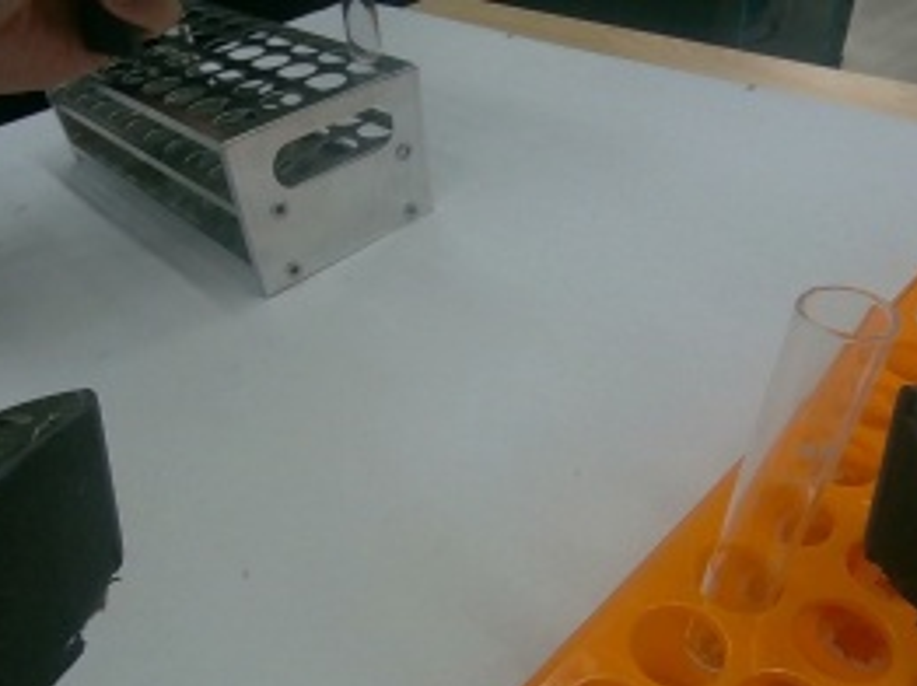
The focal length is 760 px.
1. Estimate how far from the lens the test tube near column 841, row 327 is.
121 mm.
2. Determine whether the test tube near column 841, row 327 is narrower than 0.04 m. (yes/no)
Yes.
